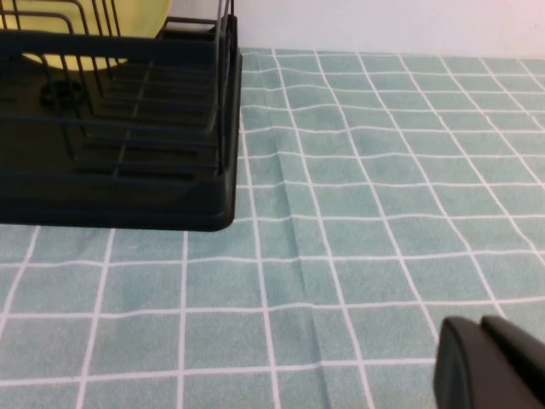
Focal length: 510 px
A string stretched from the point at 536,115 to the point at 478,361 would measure 0.528 m.
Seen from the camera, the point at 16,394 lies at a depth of 0.257 m.
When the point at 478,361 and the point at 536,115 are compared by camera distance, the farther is the point at 536,115.
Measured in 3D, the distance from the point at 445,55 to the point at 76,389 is 0.567 m.
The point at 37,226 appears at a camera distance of 0.345 m.
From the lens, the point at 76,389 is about 0.261 m away.
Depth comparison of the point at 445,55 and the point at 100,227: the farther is the point at 445,55.
